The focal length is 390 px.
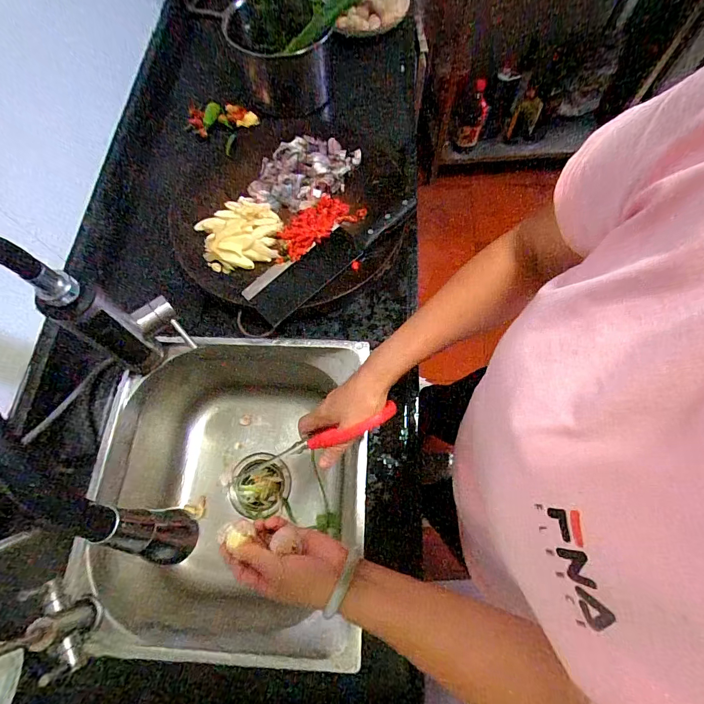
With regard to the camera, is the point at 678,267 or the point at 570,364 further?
the point at 570,364

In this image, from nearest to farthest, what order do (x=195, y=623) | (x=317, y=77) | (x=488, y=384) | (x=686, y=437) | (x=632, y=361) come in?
(x=686, y=437) → (x=632, y=361) → (x=488, y=384) → (x=195, y=623) → (x=317, y=77)

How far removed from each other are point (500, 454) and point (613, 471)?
3.42 inches

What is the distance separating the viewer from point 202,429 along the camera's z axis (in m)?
0.720

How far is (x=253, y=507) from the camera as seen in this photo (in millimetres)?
677

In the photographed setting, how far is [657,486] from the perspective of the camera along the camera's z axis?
0.183 m

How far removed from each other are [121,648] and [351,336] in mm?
480

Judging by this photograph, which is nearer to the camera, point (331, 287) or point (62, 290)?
point (62, 290)

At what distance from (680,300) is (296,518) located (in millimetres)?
637

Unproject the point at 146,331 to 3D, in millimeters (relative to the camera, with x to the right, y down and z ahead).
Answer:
(-276, -28, 525)

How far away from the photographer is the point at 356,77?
2.583 feet

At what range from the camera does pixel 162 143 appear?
2.323ft

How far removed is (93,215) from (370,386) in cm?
58.8

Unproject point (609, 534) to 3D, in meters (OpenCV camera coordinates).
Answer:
(0.126, 0.090, 0.191)

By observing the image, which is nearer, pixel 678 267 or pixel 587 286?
pixel 678 267

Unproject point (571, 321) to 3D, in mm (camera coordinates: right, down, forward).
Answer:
(140, -19, 248)

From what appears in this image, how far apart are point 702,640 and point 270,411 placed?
2.132 feet

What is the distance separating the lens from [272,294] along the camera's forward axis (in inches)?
23.09

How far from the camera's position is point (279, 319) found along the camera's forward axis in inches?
23.08

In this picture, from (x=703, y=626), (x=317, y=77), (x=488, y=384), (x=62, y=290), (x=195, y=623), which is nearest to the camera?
(x=703, y=626)

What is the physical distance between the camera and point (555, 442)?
23.2 centimetres

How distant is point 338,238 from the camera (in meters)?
0.603

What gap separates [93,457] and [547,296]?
1.945 feet
